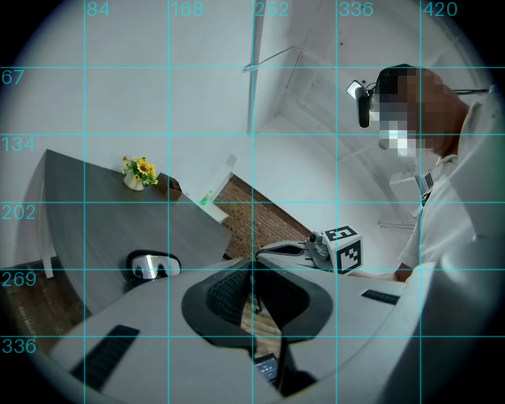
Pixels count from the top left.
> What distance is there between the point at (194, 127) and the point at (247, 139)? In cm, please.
Approx. 132.9cm.
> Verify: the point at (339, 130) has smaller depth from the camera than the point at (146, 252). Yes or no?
No.
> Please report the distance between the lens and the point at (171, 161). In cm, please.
Approx. 85.4cm.
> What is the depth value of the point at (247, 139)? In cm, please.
Approx. 198.8cm.
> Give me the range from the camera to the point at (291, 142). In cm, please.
Approx. 206.5cm.
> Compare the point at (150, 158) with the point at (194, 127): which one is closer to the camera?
The point at (150, 158).
